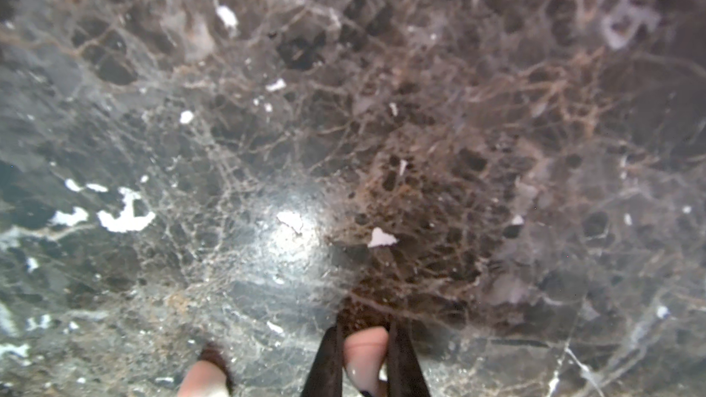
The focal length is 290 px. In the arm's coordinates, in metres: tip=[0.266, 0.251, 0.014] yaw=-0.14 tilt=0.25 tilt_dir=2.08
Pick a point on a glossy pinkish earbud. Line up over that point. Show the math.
Glossy pinkish earbud: pixel (366, 345)
Going straight down, the gripper lands at: (358, 341)
Offset right in the image ≈ 0.003 m
Offset up in the image ≈ 0.001 m
Image right, in the arm's axes = (cos(yaw), sin(yaw)) = (cos(-0.14), sin(-0.14)) = (0.990, -0.140)
Image up, in the arm's axes = (-sin(yaw), cos(yaw)) = (0.140, 0.990)
Move = offset right × image right + offset up × image up = 0.003 × (0.990, -0.140) + 0.001 × (0.140, 0.990) = (0.003, 0.001) m
Target = tip + move = (0.266, 0.251) + (0.003, 0.001) = (0.269, 0.252) m
Distance to move = √(0.003² + 0.001²) = 0.003 m
Lined up to begin with (within 0.02 m)? 0.003 < 0.02, so yes
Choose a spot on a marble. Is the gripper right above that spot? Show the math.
Marble: pixel (235, 92)
Going straight down, the gripper lands at: (358, 341)
Offset right in the image ≈ -0.034 m
Offset up in the image ≈ 0.074 m
Image right, in the arm's axes = (cos(yaw), sin(yaw)) = (cos(-0.14), sin(-0.14)) = (0.990, -0.140)
Image up, in the arm's axes = (-sin(yaw), cos(yaw)) = (0.140, 0.990)
Move = offset right × image right + offset up × image up = -0.034 × (0.990, -0.140) + 0.074 × (0.140, 0.990) = (-0.023, 0.078) m
Target = tip + move = (0.266, 0.251) + (-0.023, 0.078) = (0.243, 0.329) m
Distance to move = √((-0.023)² + 0.078²) = 0.081 m
Lined up (within 0.02 m)? 0.081 ≥ 0.02, so no
